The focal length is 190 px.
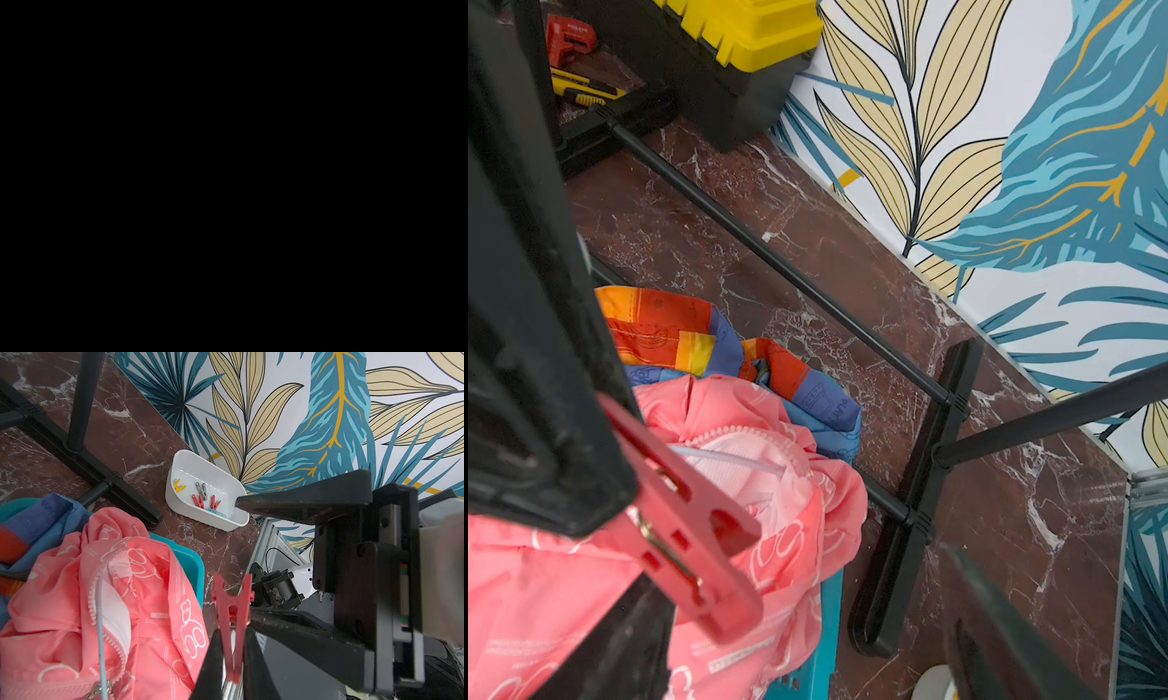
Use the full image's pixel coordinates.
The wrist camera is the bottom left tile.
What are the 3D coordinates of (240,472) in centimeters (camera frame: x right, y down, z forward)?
(3.0, -17.8, 69.2)

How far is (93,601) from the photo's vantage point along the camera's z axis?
0.169 m

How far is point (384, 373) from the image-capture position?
0.424m

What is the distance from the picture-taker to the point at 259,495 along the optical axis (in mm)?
125

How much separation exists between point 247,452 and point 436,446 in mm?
478

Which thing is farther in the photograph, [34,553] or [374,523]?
[34,553]

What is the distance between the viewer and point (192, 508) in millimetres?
455

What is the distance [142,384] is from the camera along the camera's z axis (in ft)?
2.097

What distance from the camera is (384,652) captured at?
9.7 cm

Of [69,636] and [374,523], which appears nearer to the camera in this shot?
[374,523]

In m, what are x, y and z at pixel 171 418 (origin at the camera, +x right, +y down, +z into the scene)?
(-0.208, -0.347, 0.671)

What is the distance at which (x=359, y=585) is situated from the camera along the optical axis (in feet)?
0.384

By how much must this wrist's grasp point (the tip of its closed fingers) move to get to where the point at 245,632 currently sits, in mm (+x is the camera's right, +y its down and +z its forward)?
(5, -5, -7)

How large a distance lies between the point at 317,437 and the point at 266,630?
56.2 centimetres

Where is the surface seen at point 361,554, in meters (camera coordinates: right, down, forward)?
(0.078, 0.016, 0.117)

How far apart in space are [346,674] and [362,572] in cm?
5.1

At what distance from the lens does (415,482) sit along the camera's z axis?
52.3cm

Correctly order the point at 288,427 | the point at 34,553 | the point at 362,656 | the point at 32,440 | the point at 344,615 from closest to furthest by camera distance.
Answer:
the point at 362,656, the point at 344,615, the point at 34,553, the point at 32,440, the point at 288,427

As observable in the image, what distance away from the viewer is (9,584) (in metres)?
0.182

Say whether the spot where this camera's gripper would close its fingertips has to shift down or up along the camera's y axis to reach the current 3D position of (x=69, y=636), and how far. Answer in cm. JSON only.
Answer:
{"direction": "down", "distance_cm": 3.8}

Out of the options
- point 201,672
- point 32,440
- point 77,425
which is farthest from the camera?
point 32,440

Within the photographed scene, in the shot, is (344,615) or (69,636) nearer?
(344,615)

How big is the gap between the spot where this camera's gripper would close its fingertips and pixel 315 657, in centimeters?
4.6

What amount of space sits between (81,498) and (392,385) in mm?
669

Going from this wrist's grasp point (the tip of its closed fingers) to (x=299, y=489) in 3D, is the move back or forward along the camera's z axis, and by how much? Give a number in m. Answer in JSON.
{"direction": "forward", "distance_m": 0.023}

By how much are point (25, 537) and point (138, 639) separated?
0.493 ft

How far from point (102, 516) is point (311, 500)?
9.48 inches
